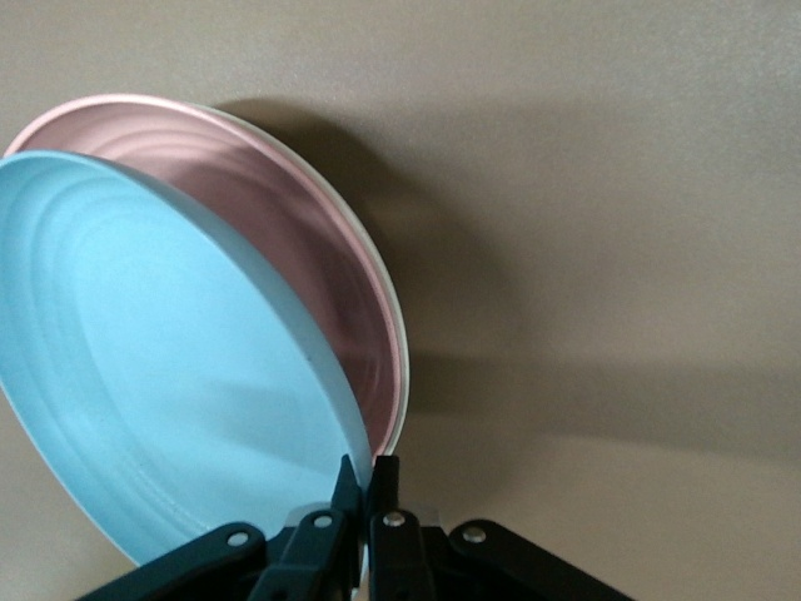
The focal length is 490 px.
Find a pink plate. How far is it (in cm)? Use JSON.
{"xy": [301, 238], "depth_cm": 19.4}
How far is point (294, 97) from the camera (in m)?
0.19
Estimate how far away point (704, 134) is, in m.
0.15
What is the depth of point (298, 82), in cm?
18.9
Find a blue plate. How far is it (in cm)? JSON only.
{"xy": [163, 363], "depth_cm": 18.8}
